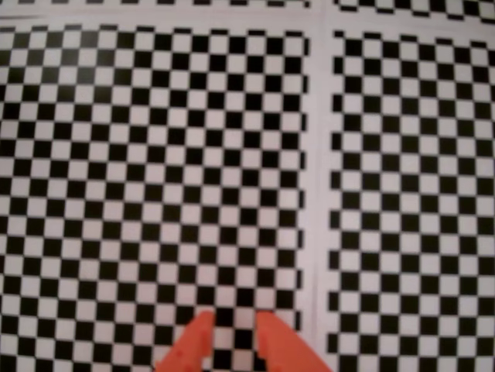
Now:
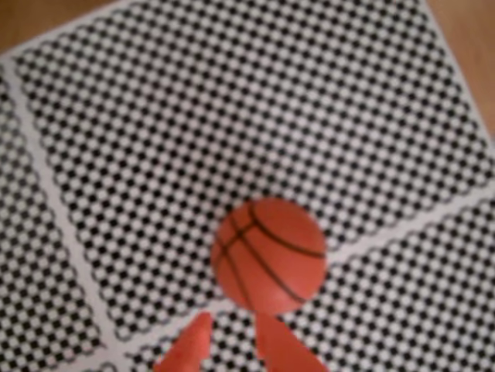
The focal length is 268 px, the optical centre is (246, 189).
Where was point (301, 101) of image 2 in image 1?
out of view
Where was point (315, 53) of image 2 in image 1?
out of view
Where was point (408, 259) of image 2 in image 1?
out of view
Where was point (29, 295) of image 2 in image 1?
out of view
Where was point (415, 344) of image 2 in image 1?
out of view
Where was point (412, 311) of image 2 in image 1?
out of view
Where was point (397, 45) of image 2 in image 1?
out of view
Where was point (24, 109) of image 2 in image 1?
out of view
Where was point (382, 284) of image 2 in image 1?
out of view
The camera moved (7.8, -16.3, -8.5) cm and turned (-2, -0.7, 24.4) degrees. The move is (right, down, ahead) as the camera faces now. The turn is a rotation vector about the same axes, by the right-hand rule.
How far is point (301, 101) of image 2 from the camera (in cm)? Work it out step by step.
Match in image 1: out of view, so can't triangulate
Depth ≈ 20.0 cm
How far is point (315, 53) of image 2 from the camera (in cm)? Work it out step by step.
Match in image 1: out of view, so can't triangulate
Depth ≈ 19.7 cm
